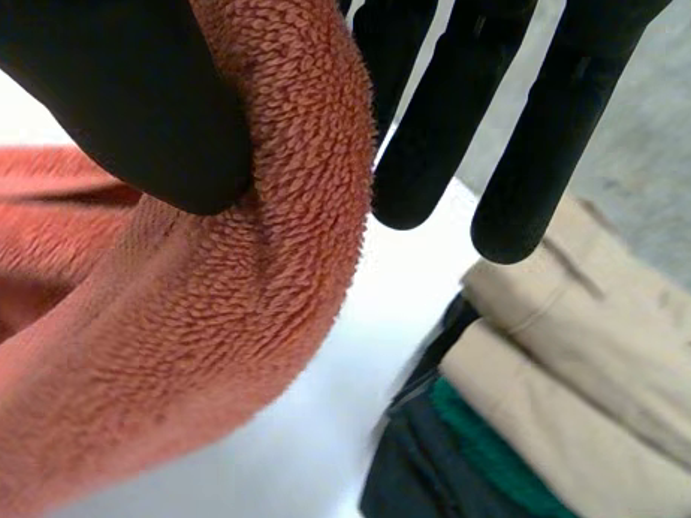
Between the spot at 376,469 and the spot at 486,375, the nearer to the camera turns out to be the spot at 486,375.
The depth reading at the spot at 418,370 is 0.384 m.
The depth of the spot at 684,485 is 0.255 m.
